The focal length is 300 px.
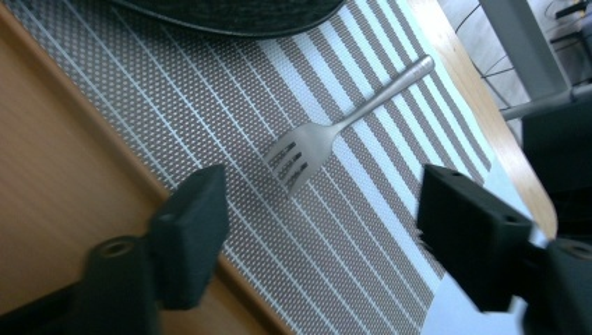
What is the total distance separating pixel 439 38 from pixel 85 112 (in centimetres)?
25.0

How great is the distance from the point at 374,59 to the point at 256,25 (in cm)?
9.5

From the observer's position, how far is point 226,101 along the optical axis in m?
0.132

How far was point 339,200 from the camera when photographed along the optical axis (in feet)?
0.514

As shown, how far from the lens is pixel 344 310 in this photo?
14.6 cm

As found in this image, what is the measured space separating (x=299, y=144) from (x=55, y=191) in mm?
96

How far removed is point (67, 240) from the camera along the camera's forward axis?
9.1cm

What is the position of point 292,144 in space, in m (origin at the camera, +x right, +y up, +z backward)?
(-0.001, 0.011, -0.146)

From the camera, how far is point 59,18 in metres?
0.103

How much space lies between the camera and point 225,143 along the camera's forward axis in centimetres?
12.8

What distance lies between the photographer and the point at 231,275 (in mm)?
109

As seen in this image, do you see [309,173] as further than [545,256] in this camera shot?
Yes

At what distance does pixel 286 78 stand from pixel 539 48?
1909mm

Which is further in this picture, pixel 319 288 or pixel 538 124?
pixel 538 124

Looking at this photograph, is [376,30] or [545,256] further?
[376,30]

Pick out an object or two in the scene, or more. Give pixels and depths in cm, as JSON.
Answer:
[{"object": "ribbed striped placemat", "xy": [210, 126], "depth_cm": 12.6}, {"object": "matte steel fork", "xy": [328, 131], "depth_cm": 15.7}]

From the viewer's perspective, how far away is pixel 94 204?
0.096 metres

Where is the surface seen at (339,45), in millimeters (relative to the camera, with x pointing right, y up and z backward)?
(26, 71, -176)
